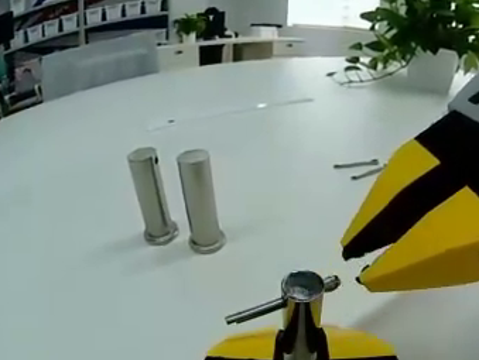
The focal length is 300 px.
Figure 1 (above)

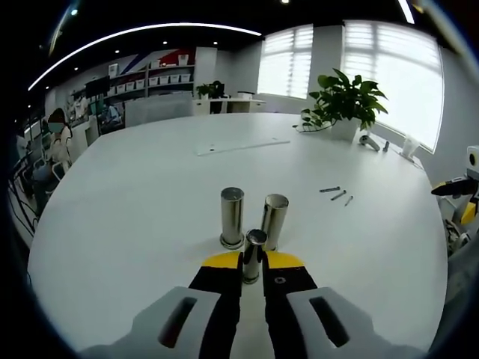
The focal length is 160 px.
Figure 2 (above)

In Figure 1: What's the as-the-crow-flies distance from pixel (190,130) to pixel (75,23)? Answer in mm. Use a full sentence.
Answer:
Between pixel (190,130) and pixel (75,23), the distance is 4943 mm.
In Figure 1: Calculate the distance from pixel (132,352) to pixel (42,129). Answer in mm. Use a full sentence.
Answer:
From pixel (132,352) to pixel (42,129) it is 559 mm.
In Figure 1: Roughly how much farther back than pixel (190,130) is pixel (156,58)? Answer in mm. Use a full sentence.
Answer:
The front-to-back separation from pixel (190,130) back to pixel (156,58) is 570 mm.
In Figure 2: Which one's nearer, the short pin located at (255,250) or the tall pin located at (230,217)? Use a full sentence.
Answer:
Of the short pin located at (255,250) and the tall pin located at (230,217), nearest the camera position is the short pin.
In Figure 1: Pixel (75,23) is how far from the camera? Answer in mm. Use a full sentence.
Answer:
Seen from the camera, pixel (75,23) lies at a depth of 3795 mm.
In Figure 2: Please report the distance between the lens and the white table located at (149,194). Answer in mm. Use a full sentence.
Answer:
The distance from the camera to the white table located at (149,194) is 212 mm.
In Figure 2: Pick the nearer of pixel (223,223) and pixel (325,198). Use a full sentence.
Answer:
Comparing how far pixel (223,223) and pixel (325,198) are from the camera, the nearer is pixel (223,223).
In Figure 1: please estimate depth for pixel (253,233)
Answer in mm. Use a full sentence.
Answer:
The depth at pixel (253,233) is 209 mm.
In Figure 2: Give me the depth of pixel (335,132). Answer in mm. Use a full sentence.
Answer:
The z-distance from the camera to pixel (335,132) is 680 mm.
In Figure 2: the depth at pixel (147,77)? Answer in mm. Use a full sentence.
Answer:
The depth of pixel (147,77) is 3035 mm.
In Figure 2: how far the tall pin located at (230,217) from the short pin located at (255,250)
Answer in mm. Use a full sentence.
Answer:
The tall pin located at (230,217) and the short pin located at (255,250) sit about 45 mm from each other.
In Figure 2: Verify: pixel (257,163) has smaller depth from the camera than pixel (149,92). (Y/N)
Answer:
Y
